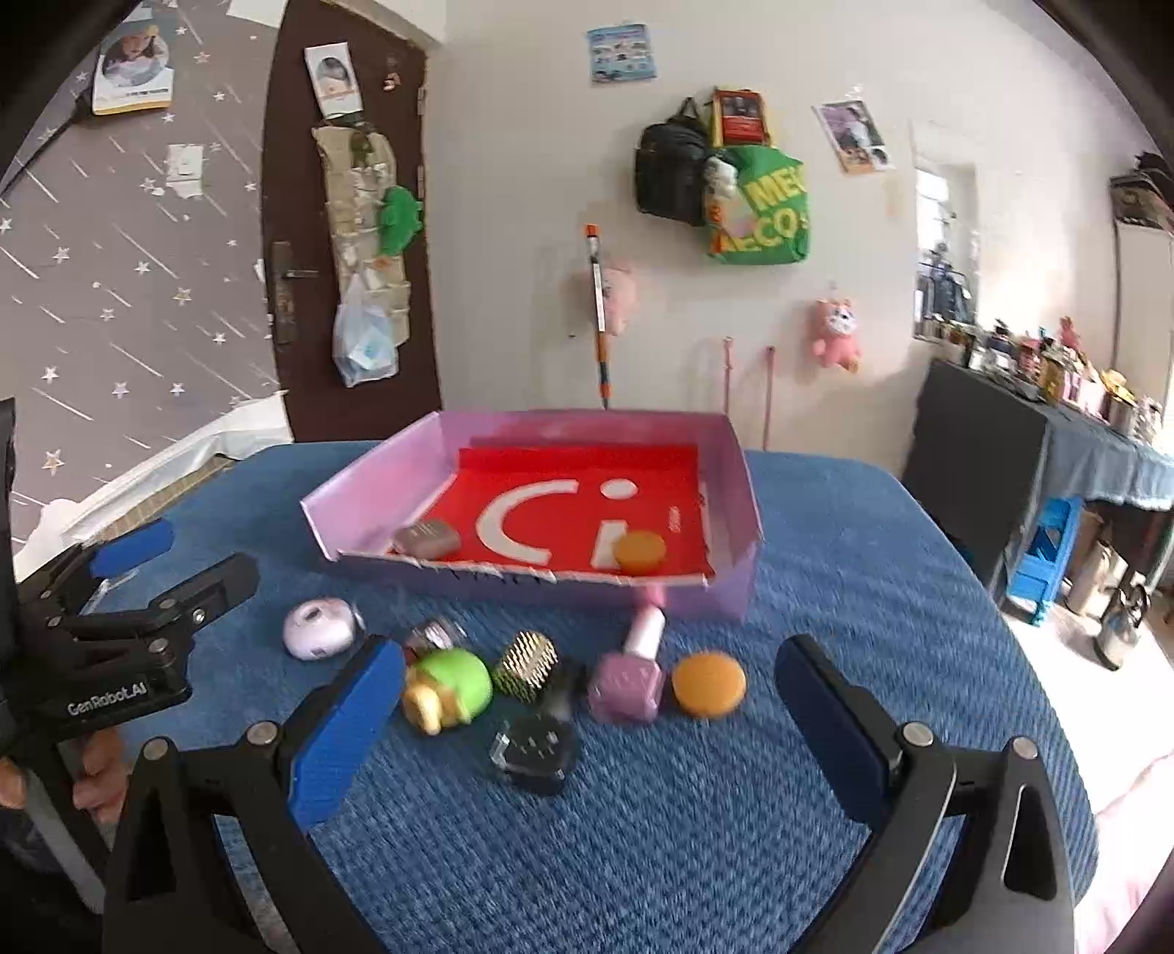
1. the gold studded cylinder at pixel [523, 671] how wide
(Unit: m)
0.025 m
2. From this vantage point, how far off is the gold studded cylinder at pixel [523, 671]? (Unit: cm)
21.9 cm
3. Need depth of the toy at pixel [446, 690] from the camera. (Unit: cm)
19.7 cm
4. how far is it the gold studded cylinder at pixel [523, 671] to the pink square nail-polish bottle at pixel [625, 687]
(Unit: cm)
5.2 cm
